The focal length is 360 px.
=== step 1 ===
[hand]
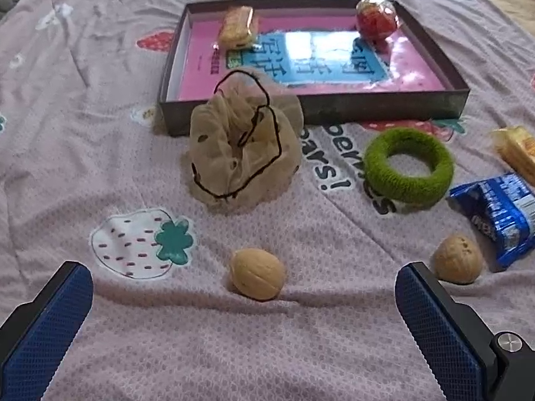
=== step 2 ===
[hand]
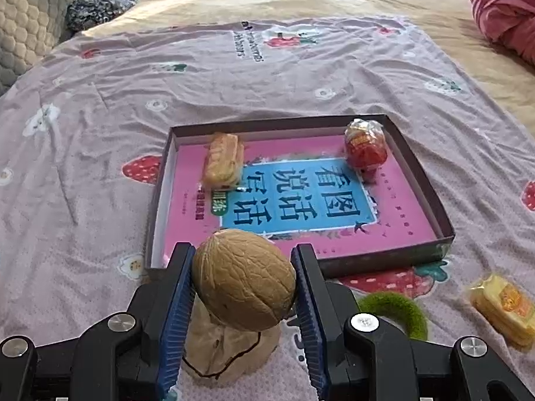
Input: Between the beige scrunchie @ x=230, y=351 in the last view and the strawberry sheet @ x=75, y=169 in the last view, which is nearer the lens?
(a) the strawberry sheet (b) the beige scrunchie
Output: (b)
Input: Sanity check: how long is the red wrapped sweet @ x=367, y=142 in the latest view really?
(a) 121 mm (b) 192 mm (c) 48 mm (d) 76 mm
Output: (d)
